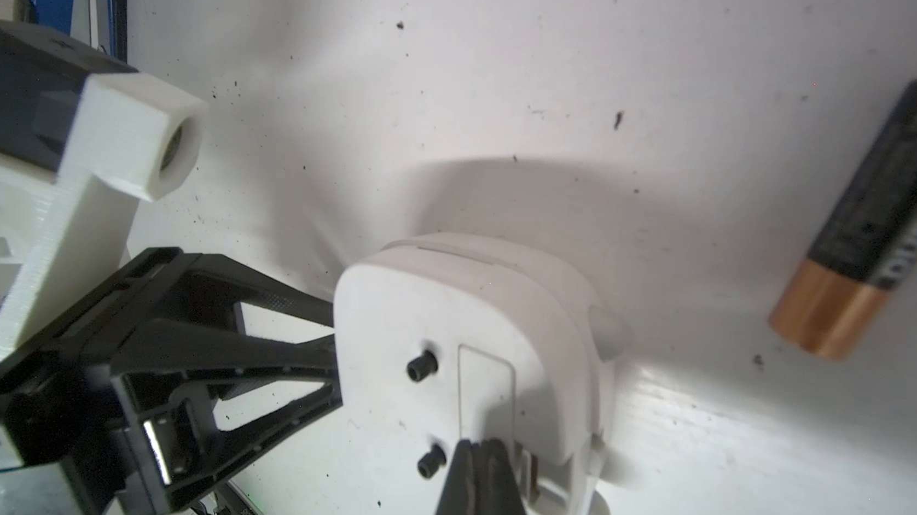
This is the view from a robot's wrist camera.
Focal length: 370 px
### Estimate the straight-line distance from the gripper tips to the black-and-copper battery. I need it in m. Tell me briefly.
Straight-line range from the fingertips to the black-and-copper battery: 0.10 metres.

